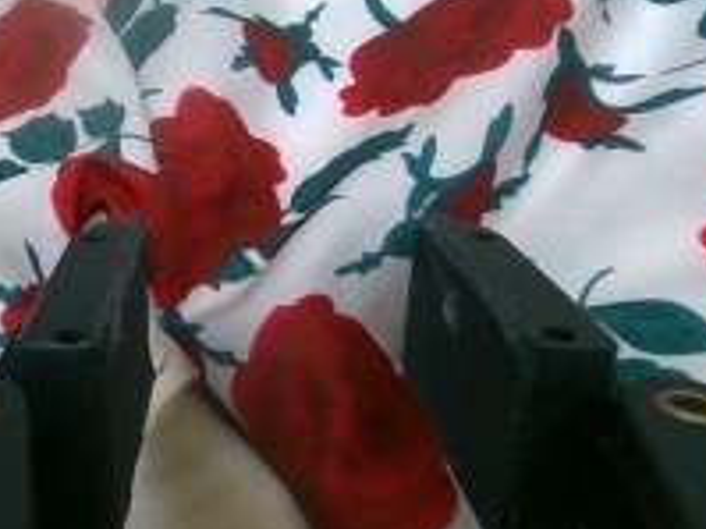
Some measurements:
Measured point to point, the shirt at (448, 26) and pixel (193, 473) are 9.7 centimeters apart.
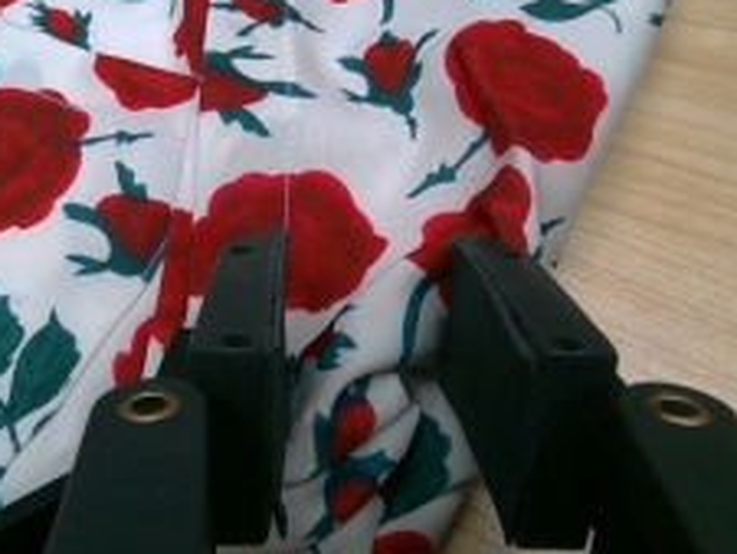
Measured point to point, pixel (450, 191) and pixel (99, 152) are 5.6 centimeters apart.
